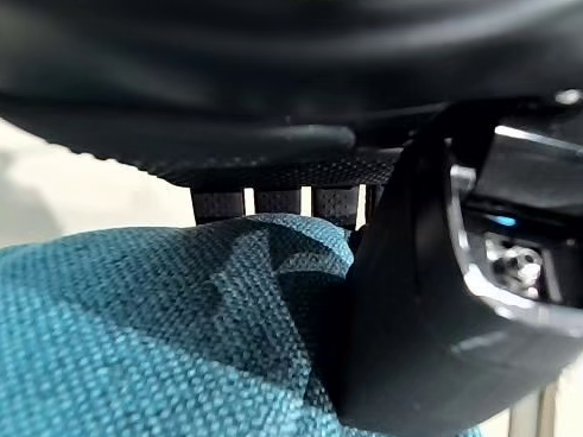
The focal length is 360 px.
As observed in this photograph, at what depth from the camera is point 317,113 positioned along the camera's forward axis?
0.061 m

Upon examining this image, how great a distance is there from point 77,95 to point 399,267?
58mm

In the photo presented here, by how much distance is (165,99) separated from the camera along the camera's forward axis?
57mm

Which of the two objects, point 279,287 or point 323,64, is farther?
point 279,287

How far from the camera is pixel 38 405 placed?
6.6 centimetres

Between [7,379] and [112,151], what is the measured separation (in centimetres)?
4.8

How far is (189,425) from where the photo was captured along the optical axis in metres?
0.065

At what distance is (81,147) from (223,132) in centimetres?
2.4

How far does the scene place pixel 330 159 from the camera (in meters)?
0.080

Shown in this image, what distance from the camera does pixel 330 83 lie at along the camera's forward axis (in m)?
0.055

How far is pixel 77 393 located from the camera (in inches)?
2.63

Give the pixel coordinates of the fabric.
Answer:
[146, 377]

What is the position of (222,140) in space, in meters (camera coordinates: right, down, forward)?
(-0.012, -0.014, 0.065)

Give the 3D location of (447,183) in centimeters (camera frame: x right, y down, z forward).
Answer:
(2.5, -0.6, 5.8)

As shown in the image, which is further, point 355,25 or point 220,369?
point 220,369

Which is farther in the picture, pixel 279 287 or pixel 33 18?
pixel 279 287

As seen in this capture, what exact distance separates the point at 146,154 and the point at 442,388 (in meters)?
0.068

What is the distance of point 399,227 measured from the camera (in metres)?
0.063
